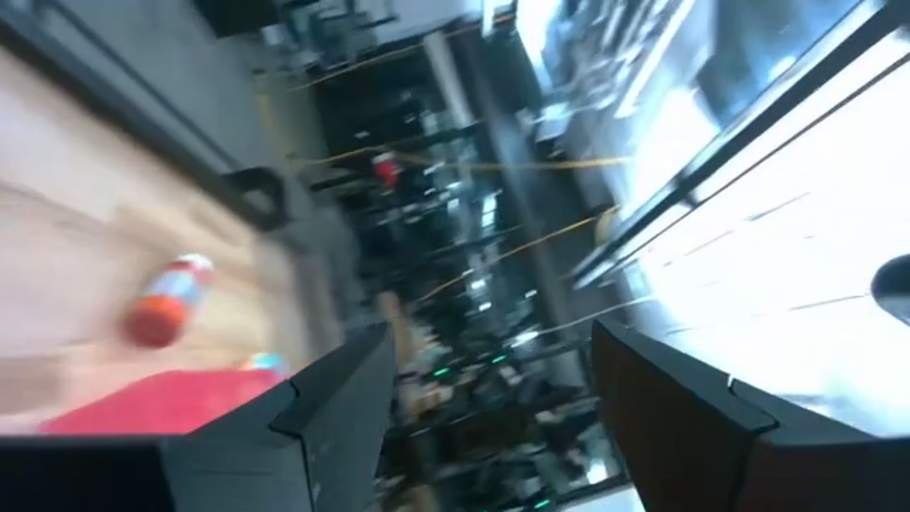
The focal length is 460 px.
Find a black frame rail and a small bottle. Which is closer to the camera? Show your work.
Black frame rail: pixel (649, 211), depth ≈ 284.8 cm
Small bottle: pixel (159, 313), depth ≈ 32.4 cm
Compare the depths: 32.4 < 284.8
Answer: small bottle
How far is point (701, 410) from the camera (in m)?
0.067
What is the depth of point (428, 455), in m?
0.707
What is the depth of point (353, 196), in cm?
529.5
